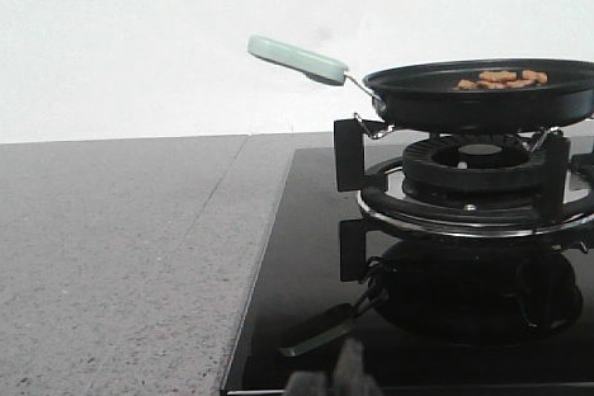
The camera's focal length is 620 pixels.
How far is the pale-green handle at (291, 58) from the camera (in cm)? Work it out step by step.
Real span ≈ 6.2 cm
Opposite edges: (249, 44), (345, 76)
Span in pixels = √((345 - 249)² + (76 - 44)²) = 101 px
Depth = focal length · real span / span in pixels = 620 · 6.2 / 101 = 38.1 cm
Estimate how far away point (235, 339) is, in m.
0.29
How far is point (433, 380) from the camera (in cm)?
25.4
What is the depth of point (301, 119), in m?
0.71
